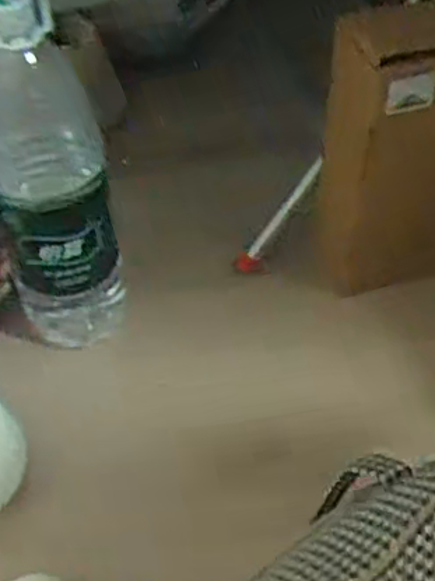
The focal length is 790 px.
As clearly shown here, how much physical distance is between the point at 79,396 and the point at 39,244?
0.181 meters

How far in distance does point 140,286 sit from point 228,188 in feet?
0.697

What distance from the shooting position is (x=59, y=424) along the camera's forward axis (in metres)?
0.777

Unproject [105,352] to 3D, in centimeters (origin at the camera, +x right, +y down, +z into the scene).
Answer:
(-11.0, 6.1, 76.9)

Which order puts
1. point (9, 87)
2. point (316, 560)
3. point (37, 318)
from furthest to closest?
point (37, 318) > point (9, 87) > point (316, 560)

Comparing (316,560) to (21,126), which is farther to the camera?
(21,126)

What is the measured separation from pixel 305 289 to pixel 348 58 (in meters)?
0.251

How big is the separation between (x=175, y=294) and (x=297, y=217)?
0.538 feet

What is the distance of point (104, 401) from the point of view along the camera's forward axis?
2.549ft

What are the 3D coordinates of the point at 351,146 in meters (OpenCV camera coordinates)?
(0.128, -0.137, 0.771)

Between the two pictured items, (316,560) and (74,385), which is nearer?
(316,560)

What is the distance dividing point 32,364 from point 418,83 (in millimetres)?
434

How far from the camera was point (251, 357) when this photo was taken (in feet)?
2.527

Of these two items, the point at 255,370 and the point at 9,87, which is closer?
the point at 9,87

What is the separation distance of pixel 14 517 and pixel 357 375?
1.217 feet

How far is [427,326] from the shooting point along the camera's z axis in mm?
795

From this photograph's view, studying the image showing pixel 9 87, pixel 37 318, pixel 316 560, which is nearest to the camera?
pixel 316 560

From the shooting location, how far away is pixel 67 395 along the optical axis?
77.6 cm

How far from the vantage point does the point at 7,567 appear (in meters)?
0.763

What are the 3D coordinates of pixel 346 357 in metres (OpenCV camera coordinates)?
(0.128, 0.067, 0.781)

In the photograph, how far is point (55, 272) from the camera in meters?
0.686

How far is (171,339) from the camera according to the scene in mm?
766

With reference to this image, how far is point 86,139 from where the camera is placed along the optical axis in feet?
2.276
